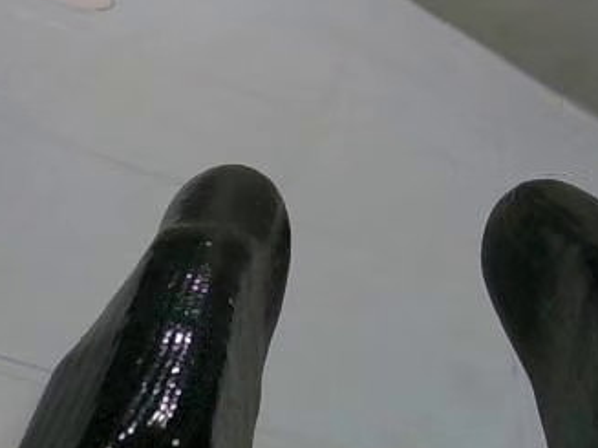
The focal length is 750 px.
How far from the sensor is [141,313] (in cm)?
6.7

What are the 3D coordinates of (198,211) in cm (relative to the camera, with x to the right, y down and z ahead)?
(-1.1, -0.1, 8.5)

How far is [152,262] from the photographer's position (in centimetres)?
7.3

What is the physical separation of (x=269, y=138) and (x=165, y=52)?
9.1cm

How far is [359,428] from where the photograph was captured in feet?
0.74

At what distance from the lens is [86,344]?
0.07m

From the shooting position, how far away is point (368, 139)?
0.39 metres

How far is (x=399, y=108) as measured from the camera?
441mm

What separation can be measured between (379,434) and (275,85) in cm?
23.5

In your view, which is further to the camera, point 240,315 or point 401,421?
point 401,421

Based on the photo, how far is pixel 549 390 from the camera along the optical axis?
0.09 m

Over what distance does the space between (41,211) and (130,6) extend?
22.2cm

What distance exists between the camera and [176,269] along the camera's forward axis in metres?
0.07

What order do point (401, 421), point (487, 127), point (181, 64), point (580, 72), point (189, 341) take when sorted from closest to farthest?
point (189, 341), point (401, 421), point (181, 64), point (487, 127), point (580, 72)

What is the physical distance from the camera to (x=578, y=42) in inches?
31.86

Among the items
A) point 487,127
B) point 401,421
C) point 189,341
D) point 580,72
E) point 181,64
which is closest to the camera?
point 189,341

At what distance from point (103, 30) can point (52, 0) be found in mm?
39

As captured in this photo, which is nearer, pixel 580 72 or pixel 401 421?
pixel 401 421

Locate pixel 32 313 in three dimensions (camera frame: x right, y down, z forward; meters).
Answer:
(-0.077, 0.026, 0.224)

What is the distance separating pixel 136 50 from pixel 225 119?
0.07m

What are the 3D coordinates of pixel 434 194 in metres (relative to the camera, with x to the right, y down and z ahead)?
(0.066, -0.014, 0.362)

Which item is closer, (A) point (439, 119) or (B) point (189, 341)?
(B) point (189, 341)

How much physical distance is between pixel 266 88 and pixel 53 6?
126 mm
